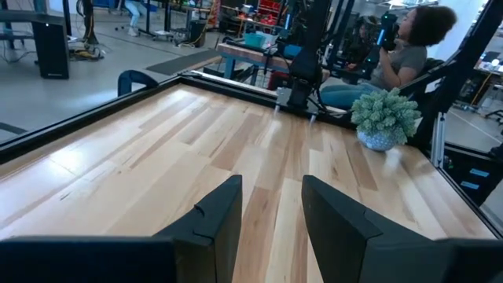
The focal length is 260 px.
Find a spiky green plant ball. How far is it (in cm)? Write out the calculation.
Location: (385, 113)
Edge pixels: (354, 103), (413, 120)
Apparent size = √((413 - 354)² + (120 - 103)²) = 61 px
Real size ≈ 13.4 cm
Depth = focal length × real size / apparent size = 260 × 13.4 / 61 = 57.1 cm
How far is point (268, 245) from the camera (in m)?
0.302
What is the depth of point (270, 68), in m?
1.757
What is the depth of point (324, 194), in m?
0.086
